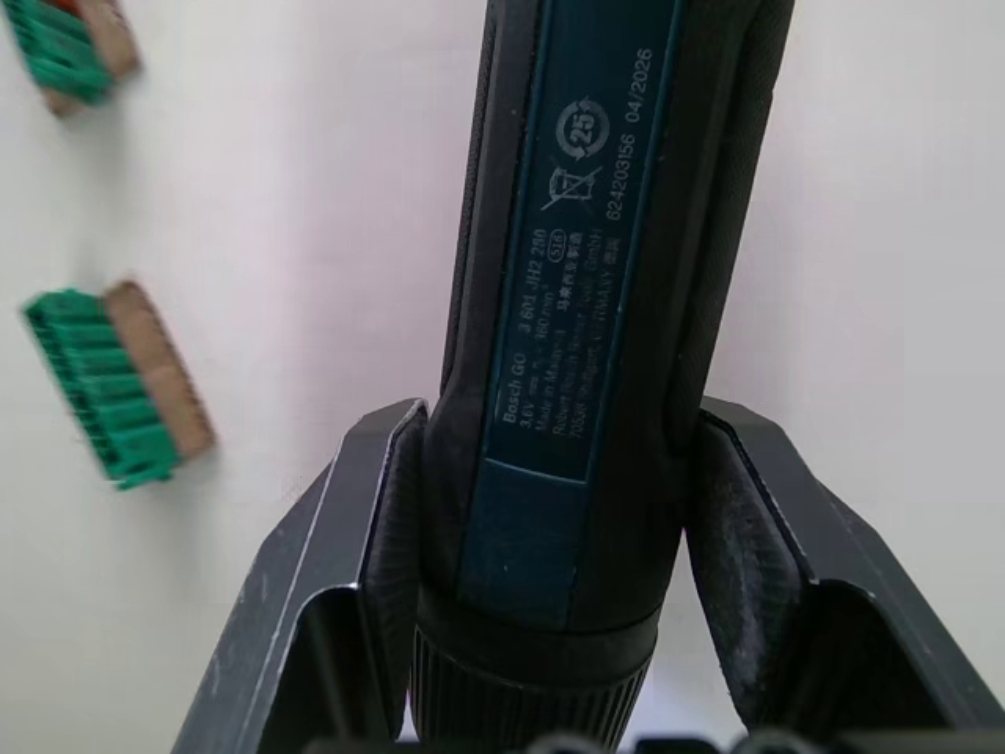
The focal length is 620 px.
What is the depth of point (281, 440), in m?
0.163
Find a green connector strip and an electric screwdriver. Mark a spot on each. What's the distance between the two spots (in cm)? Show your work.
Green connector strip: pixel (91, 368), depth ≈ 15.4 cm
Electric screwdriver: pixel (622, 109), depth ≈ 6.4 cm
Offset in the image plane ≈ 11.9 cm
Depth offset = 15.4 - 6.4 = 9.0 cm
Total distance = √(offset in the image plane² + depth offset²) = √(11.9² + 9.0²) = 14.9 cm
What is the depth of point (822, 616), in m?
0.059
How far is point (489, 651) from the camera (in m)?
0.081
